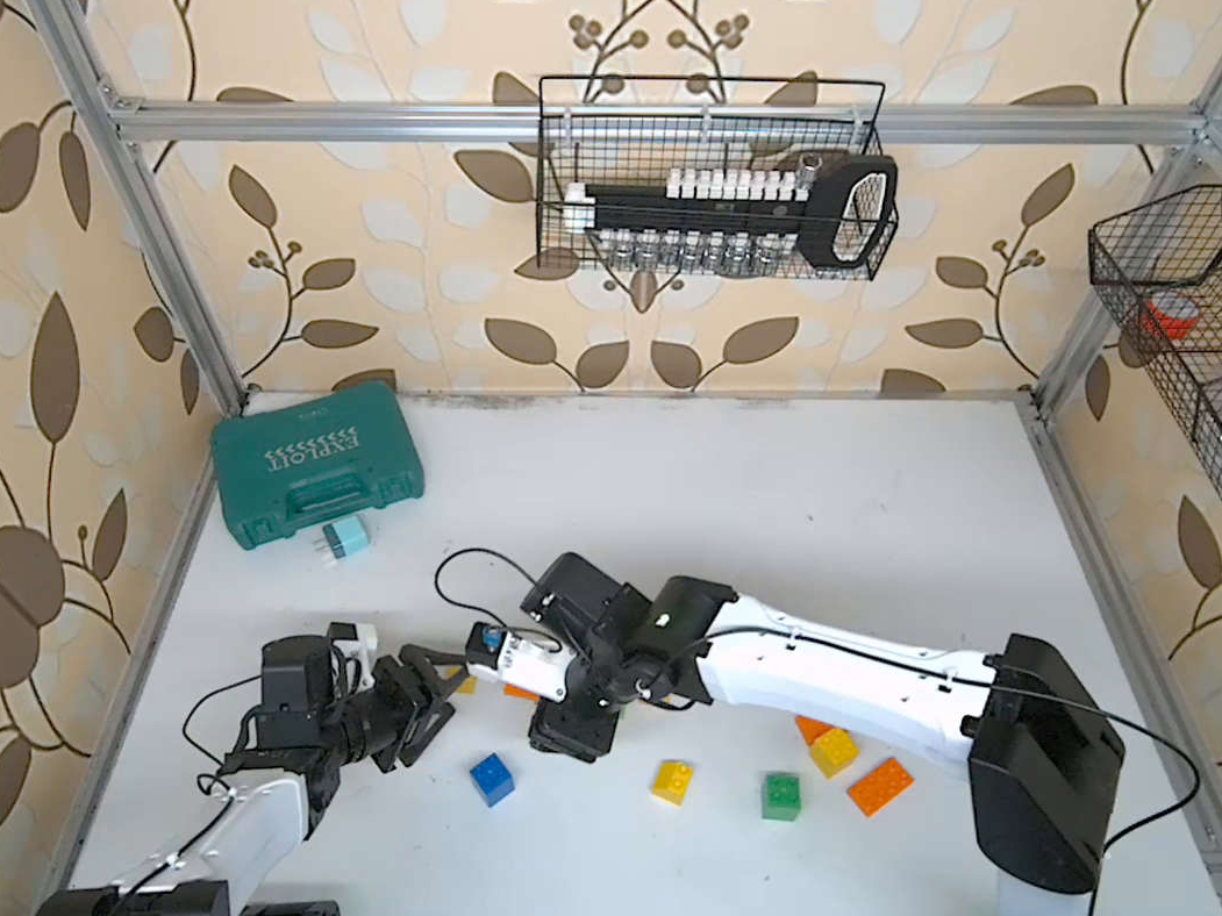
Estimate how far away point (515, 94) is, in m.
0.92
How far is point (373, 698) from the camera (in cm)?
78.7
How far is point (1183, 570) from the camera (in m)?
1.00
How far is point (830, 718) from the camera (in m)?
0.54
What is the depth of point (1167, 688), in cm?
99.8
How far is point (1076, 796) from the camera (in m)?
0.49
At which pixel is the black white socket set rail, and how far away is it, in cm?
(844, 212), 84.9 cm
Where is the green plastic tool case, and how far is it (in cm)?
(284, 472), 108.5 cm
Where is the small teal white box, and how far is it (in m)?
(347, 538), 1.050 m
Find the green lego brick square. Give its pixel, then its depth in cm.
(781, 795), 83.9 cm
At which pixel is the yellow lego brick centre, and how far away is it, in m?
(671, 781), 0.859 m
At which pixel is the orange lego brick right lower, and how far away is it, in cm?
(886, 782), 87.3 cm
